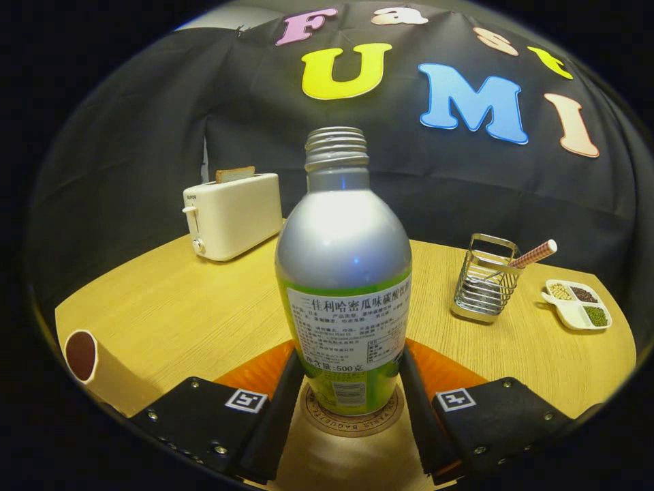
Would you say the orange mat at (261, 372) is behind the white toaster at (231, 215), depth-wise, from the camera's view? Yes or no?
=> No.
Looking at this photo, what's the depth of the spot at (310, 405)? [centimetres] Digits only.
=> 12.7
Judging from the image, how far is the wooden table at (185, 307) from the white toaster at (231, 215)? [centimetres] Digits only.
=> 21.4
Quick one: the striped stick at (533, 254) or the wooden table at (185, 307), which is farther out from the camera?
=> wooden table
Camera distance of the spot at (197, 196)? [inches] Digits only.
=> 14.2
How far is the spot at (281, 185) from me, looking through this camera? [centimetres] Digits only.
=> 71.9
